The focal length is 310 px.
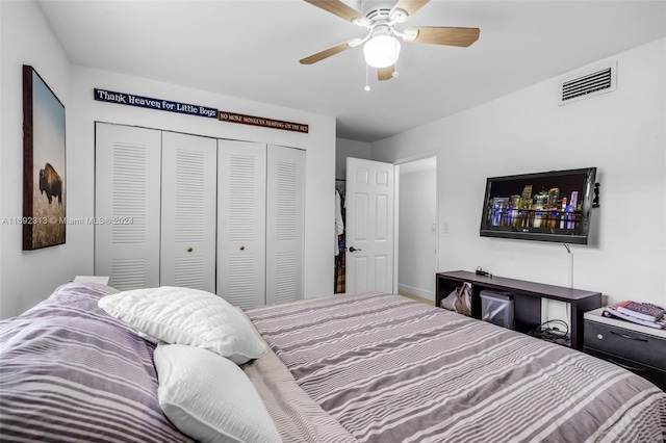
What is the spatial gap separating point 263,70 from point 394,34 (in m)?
1.30

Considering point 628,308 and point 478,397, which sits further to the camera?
point 628,308

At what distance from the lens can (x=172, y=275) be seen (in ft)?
9.80

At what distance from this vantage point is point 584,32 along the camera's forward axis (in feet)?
6.97

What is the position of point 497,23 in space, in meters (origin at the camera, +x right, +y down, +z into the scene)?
(1.08, -1.30, 2.01)

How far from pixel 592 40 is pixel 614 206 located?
1249 mm

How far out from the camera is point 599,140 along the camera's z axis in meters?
2.50

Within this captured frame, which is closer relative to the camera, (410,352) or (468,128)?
(410,352)

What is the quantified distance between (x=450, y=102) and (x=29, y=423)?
12.2 feet

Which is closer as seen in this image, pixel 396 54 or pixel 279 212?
pixel 396 54

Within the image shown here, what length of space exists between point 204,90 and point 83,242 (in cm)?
181

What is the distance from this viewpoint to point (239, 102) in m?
3.32

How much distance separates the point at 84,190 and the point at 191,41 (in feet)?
5.20

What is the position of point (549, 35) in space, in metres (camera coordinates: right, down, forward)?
(1.52, -1.30, 2.15)

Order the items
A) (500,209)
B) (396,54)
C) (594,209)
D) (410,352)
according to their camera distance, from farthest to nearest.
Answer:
(500,209), (594,209), (396,54), (410,352)

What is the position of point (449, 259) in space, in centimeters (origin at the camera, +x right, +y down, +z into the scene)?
(141, 46, 373)

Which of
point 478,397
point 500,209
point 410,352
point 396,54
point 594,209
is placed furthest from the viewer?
point 500,209

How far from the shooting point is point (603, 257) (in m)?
2.46

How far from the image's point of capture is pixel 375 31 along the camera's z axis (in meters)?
1.79

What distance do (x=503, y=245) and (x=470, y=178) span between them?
840 millimetres

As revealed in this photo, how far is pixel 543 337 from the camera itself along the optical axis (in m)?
2.63

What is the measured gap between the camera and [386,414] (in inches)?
36.6

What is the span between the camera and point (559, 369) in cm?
123
